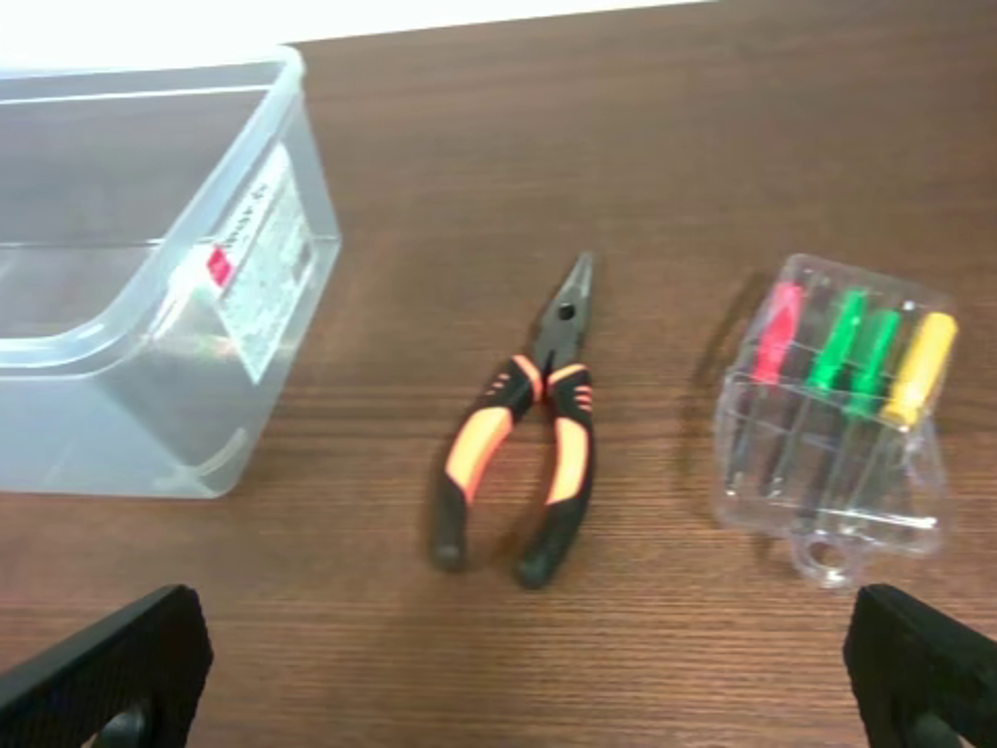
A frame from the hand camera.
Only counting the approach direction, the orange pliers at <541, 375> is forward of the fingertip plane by 7.1 in.
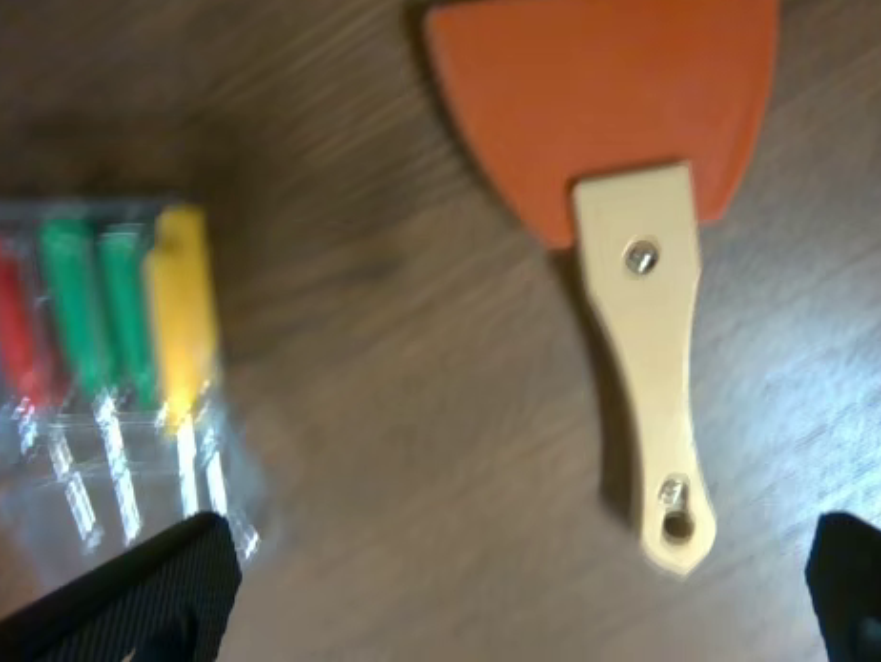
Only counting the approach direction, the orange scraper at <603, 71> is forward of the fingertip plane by 4.7 in.
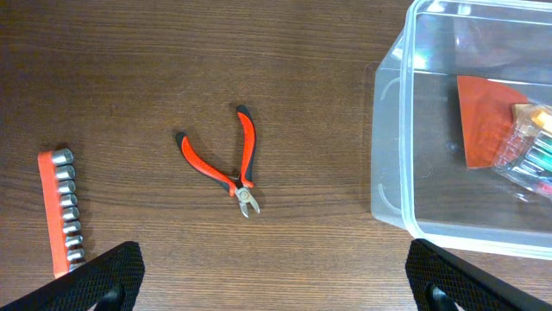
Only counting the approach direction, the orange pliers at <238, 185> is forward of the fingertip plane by 6.4 in.
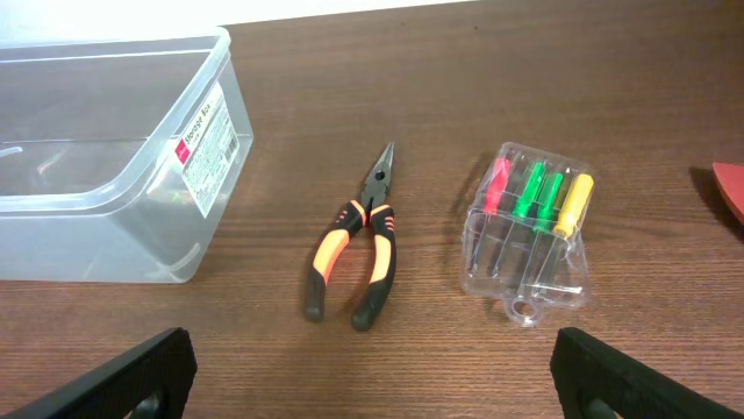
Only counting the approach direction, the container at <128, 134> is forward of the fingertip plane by 12.0 in.
